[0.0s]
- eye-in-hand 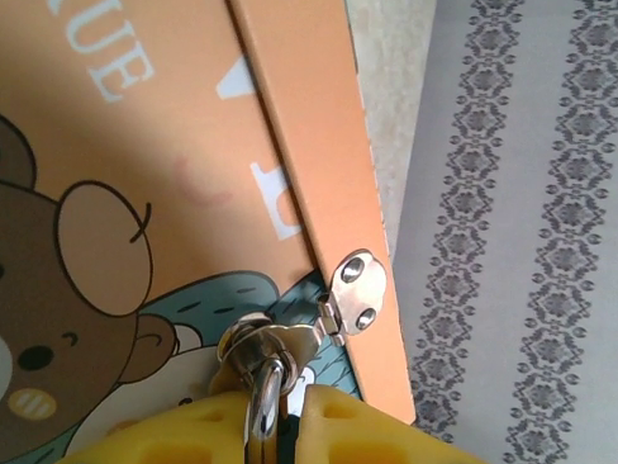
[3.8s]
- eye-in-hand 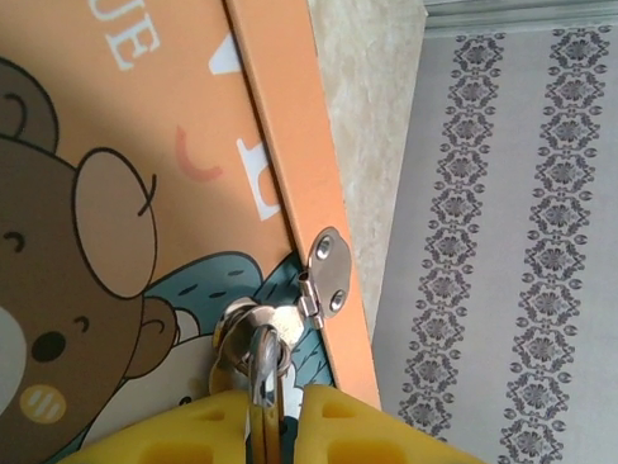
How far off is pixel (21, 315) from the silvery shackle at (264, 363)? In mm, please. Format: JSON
{"result_mm": 34}

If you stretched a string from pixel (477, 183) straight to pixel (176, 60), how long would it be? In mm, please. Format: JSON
{"result_mm": 728}

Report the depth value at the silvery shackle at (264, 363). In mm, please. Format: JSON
{"result_mm": 75}

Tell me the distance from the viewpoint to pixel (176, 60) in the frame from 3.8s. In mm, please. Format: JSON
{"result_mm": 65}

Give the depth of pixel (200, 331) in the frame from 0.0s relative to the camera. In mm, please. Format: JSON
{"result_mm": 78}

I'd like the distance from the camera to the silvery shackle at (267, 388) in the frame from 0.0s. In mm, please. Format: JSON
{"result_mm": 72}

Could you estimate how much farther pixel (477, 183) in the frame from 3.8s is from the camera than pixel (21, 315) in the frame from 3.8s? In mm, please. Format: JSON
{"result_mm": 685}

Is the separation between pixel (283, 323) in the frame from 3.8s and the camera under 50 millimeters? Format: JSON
{"result": false}

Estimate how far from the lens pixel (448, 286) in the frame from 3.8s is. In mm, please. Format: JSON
{"result_mm": 727}

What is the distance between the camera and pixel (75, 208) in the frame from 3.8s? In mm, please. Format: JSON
{"result_mm": 61}

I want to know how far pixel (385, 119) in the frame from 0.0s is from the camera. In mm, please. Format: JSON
{"result_mm": 569}

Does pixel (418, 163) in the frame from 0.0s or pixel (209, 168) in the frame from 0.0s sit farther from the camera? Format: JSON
{"result": "pixel (418, 163) in the frame from 0.0s"}

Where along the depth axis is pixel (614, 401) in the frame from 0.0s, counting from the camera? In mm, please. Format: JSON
{"result_mm": 633}

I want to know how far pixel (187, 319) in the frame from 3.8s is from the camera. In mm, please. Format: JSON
{"result_mm": 78}

